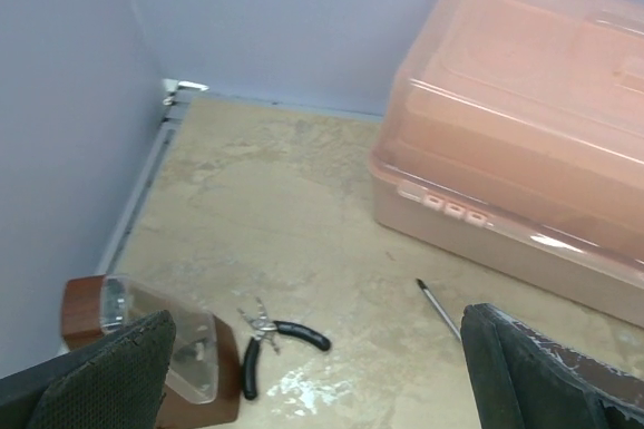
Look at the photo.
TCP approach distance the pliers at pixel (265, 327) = 16.8 cm
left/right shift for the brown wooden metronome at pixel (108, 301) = left by 13.3 cm
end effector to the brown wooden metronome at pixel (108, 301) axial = 7.7 cm
